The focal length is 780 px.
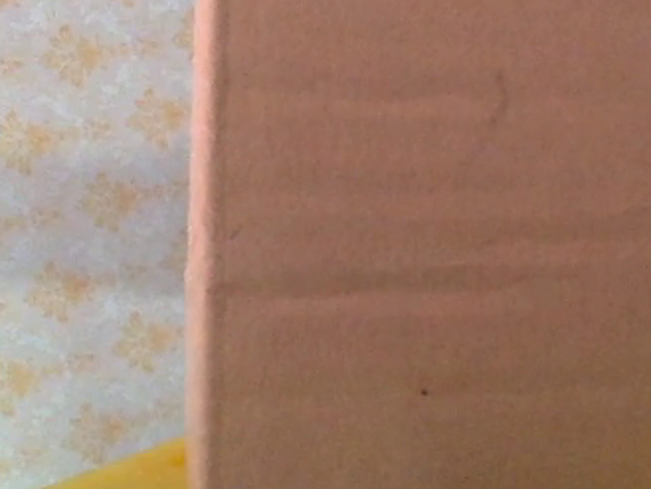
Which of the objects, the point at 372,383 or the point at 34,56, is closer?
the point at 372,383

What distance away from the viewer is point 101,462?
2.649 feet

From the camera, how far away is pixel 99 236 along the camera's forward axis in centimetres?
79.0

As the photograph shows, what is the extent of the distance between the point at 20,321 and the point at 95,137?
183mm

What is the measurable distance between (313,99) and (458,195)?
1.5 centimetres

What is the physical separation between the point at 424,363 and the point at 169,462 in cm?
3.1

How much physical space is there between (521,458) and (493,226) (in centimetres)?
2.0

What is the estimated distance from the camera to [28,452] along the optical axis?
0.787 meters

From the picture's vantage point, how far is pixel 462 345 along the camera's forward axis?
0.067 metres

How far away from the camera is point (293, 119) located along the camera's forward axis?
0.066 m

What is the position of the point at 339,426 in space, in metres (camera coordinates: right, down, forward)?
(0.001, 0.015, 0.067)

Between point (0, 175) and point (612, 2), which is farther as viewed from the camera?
point (0, 175)

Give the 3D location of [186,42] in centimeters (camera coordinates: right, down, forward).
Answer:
(-13.9, -20.6, 79.8)

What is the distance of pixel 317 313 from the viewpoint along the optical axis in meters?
0.067

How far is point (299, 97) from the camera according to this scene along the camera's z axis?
6.6cm

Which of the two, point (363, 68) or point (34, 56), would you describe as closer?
point (363, 68)

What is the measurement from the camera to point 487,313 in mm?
67
